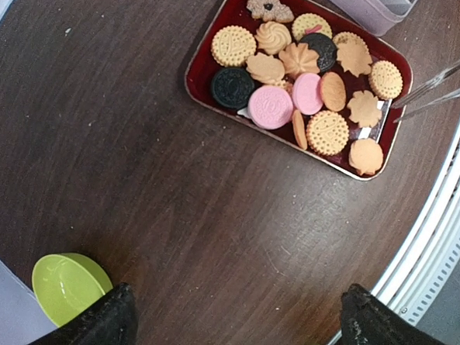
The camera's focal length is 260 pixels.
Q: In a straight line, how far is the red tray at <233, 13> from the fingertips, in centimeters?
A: 28.6 cm
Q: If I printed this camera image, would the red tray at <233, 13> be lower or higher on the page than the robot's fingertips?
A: higher
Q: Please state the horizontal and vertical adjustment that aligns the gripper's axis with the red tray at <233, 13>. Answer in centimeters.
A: left 0.7 cm and up 13.8 cm
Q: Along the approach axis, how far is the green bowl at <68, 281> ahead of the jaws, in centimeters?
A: 11.8 cm
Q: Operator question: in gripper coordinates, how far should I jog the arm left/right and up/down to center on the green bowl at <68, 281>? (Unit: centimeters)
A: left 21.8 cm and down 15.7 cm
